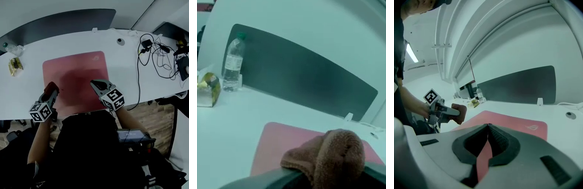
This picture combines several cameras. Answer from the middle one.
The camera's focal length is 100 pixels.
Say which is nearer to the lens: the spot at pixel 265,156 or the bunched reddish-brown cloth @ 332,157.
The bunched reddish-brown cloth @ 332,157

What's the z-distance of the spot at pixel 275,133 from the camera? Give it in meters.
0.268 m

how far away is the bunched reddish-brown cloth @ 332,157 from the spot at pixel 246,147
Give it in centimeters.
21.0 cm

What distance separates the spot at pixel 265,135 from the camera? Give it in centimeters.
25.3 cm

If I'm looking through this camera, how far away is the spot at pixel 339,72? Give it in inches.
16.2 in

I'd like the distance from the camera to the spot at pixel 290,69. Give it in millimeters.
434 mm

